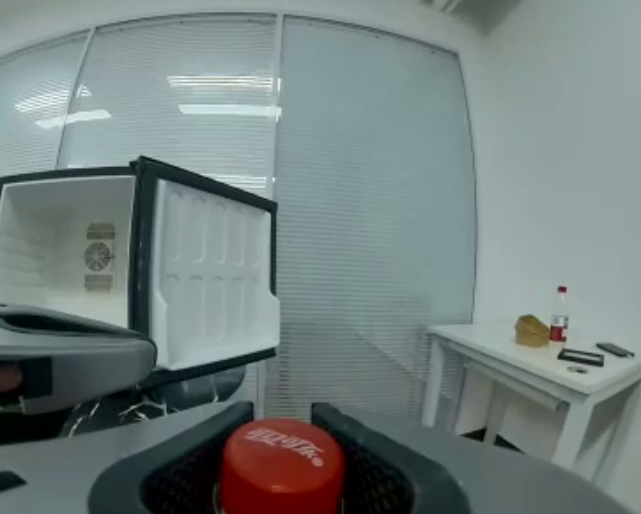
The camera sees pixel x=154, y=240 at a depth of 44.6 centimeters.
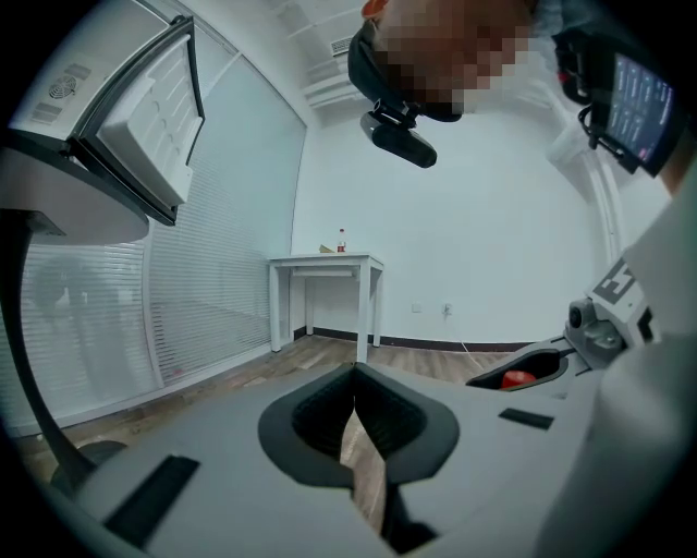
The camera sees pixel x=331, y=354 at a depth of 123.6 centimeters.
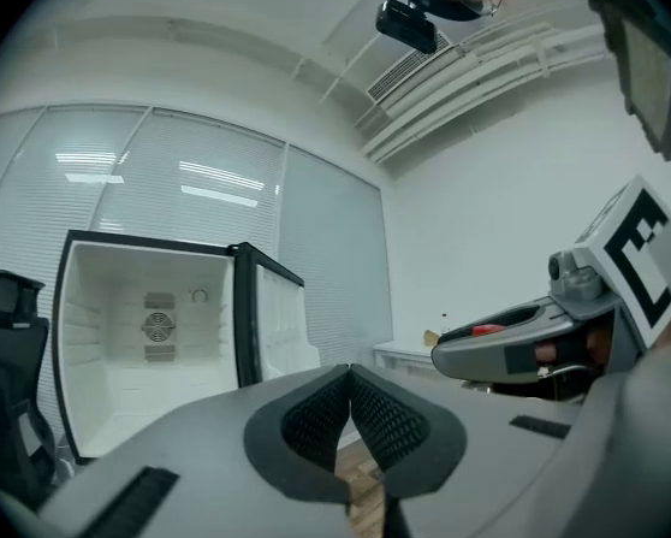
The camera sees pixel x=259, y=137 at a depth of 116.5 centimeters.
